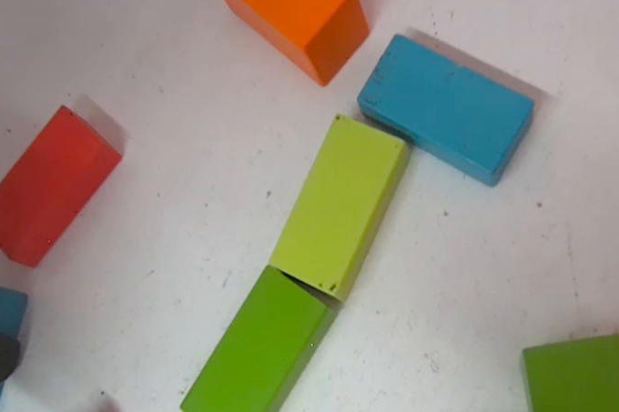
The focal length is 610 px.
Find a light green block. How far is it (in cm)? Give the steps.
Location: (357, 170)
Opposite edges: (306, 284), (375, 128)
Size in the image = sqrt((375 - 306)**2 + (284 - 128)**2) = 171 px
True size ~ 6.0 cm
Depth = focal length * true size / size in the image = 610 * 6.0 / 171 = 21.4 cm
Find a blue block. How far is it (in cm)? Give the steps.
Location: (430, 98)
Opposite edges: (375, 69), (516, 145)
Size in the image = sqrt((516 - 375)**2 + (145 - 69)**2) = 160 px
True size ~ 6.0 cm
Depth = focal length * true size / size in the image = 610 * 6.0 / 160 = 22.9 cm
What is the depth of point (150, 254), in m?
0.256
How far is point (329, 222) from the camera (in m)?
0.226
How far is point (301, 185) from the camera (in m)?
0.247
